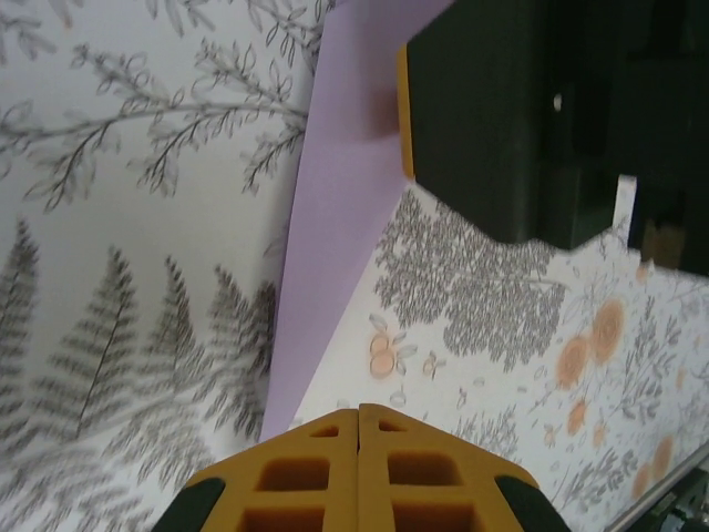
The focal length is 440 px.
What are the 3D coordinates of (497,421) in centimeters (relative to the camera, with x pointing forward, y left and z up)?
(20.5, -7.0, -7.3)

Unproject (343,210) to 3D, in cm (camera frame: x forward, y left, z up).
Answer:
(13.8, 0.2, 1.8)

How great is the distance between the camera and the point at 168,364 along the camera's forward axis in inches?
4.44

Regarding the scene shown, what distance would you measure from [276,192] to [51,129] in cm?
5.4

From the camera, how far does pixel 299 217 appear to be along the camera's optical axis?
13.0 centimetres

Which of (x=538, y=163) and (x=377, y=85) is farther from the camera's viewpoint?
(x=377, y=85)

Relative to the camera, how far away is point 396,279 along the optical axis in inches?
6.11

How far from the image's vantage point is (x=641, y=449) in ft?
1.060

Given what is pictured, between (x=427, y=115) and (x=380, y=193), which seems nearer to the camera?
(x=427, y=115)

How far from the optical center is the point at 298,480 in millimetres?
73

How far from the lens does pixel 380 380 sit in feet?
0.516

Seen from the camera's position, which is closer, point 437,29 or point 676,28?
point 676,28

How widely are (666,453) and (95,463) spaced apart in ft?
1.393

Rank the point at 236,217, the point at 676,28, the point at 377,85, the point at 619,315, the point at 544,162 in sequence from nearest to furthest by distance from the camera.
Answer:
the point at 676,28, the point at 544,162, the point at 236,217, the point at 377,85, the point at 619,315

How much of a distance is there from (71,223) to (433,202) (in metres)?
0.114

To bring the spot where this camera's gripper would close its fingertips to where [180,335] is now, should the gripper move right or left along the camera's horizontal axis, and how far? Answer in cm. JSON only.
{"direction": "left", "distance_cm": 4.6}

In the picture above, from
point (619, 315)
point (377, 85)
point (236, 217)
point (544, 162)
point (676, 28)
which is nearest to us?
point (676, 28)

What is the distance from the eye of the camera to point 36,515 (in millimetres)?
100

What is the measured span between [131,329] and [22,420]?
1.13 inches

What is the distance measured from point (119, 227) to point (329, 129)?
0.065 metres

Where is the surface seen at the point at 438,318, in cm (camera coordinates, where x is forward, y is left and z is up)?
(17.1, -3.5, -2.1)

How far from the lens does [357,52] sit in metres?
0.133

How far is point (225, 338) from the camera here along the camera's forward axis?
0.121m

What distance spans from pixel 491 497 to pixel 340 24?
0.127 m

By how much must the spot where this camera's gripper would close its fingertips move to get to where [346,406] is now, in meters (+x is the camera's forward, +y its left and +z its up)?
(0.056, 0.003, -0.013)

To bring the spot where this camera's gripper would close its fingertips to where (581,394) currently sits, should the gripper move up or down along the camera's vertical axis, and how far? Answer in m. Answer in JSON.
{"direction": "down", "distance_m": 0.040}

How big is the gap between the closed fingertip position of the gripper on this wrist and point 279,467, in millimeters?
26
